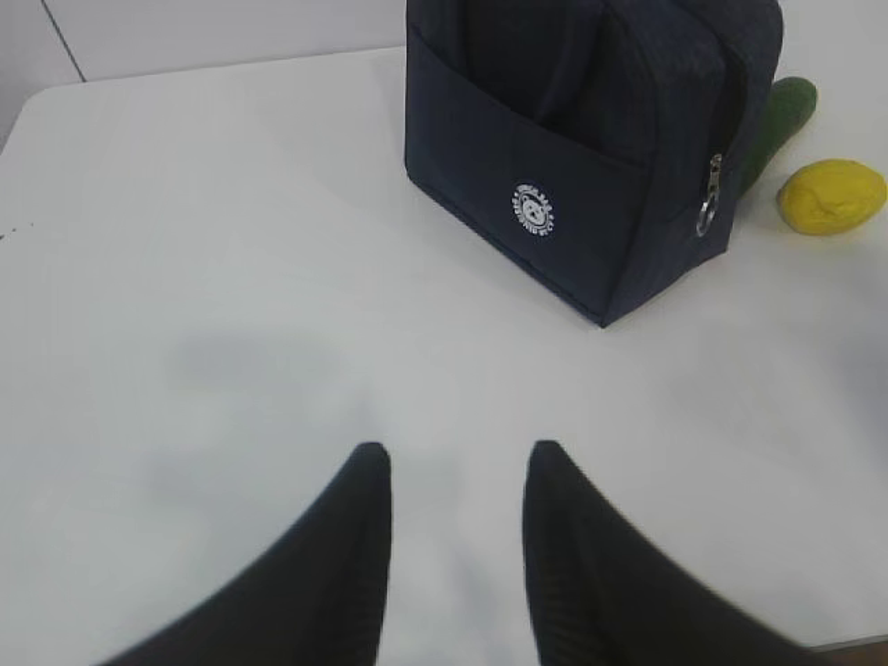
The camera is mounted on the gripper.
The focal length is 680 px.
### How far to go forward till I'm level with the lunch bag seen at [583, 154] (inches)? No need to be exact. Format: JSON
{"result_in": 11}

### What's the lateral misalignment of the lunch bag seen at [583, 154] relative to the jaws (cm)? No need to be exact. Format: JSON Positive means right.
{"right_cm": 7}

